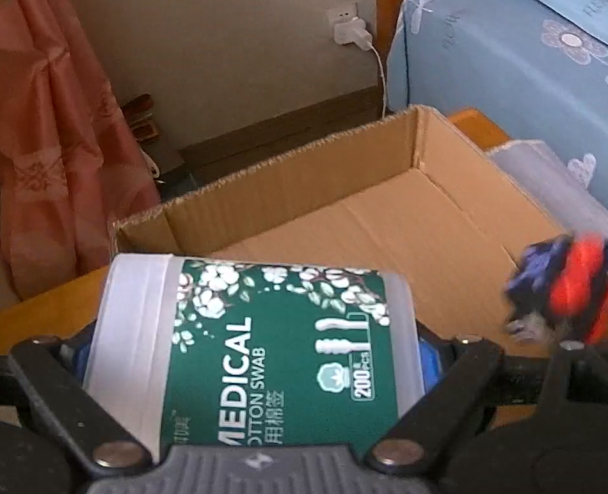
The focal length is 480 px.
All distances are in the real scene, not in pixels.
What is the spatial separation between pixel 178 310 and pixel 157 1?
100.5cm

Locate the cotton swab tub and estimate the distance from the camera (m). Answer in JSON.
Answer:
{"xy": [264, 347], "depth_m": 0.114}

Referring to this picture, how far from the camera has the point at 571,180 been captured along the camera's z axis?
400 mm

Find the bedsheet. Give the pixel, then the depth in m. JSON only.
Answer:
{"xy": [584, 79], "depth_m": 0.686}

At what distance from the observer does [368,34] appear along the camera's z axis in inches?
44.43

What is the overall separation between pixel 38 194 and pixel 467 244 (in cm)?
63.7

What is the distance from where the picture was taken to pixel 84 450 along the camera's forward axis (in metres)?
0.060

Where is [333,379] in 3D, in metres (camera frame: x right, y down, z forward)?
(0.007, 0.032, 0.112)

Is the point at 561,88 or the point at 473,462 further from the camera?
the point at 561,88

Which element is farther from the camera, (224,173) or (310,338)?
(224,173)

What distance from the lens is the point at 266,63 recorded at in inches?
45.25

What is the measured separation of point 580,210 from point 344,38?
95.4 centimetres

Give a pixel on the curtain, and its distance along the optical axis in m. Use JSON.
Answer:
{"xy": [8, 27], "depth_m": 0.526}

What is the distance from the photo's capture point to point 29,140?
0.656 metres

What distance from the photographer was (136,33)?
0.938 meters

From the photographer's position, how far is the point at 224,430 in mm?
101

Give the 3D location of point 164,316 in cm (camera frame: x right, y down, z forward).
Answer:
(-3.4, 1.8, 11.4)

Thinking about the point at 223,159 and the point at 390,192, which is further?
the point at 223,159

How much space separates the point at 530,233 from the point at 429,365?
21.2 cm

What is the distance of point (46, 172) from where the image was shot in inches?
26.15
